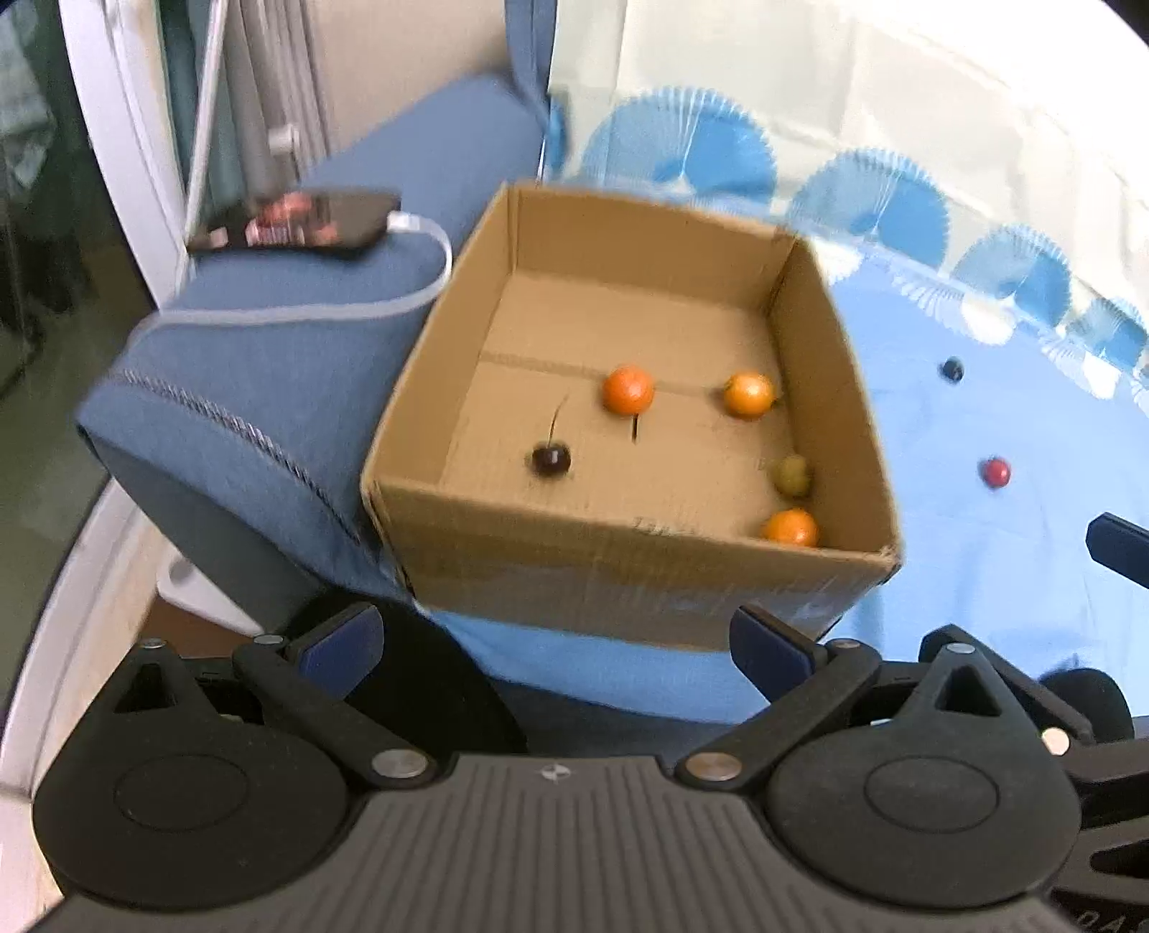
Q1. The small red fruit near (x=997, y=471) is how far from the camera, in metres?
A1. About 0.407 metres from the camera.

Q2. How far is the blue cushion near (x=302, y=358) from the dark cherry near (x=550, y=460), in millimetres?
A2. ~171 millimetres

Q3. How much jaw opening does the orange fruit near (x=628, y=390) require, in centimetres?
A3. 4.0 centimetres or so.

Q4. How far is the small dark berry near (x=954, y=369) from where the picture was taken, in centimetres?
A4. The small dark berry near (x=954, y=369) sits about 48.7 centimetres away.

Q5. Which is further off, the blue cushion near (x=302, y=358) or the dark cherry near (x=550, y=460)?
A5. The dark cherry sits farther back.

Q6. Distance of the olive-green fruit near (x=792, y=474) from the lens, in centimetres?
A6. It's about 35.4 centimetres away.

